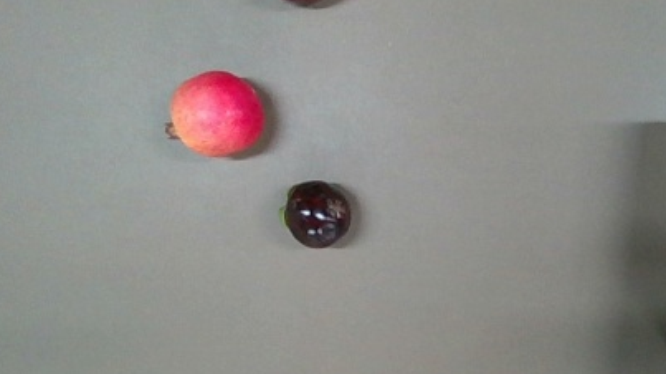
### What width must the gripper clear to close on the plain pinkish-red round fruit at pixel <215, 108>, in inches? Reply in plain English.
I'd estimate 3.1 in.

